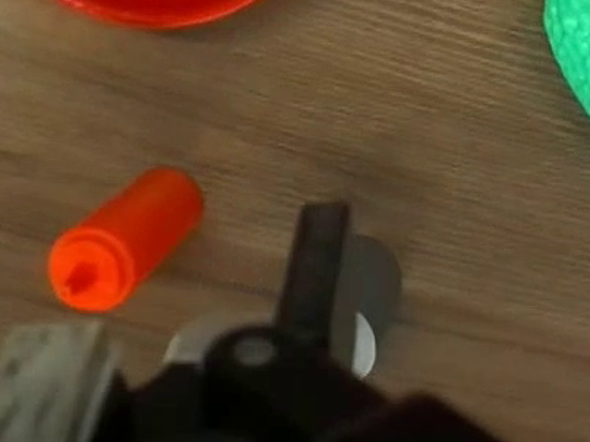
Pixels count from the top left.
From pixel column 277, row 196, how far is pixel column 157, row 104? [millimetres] About 70 millimetres
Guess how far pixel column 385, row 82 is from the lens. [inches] About 18.8 inches
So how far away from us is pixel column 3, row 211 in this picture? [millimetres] About 557 millimetres
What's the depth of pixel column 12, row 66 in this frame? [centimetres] About 52.6 centimetres
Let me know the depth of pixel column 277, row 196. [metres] About 0.512 metres
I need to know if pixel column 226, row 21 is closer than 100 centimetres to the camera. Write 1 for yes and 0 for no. 1
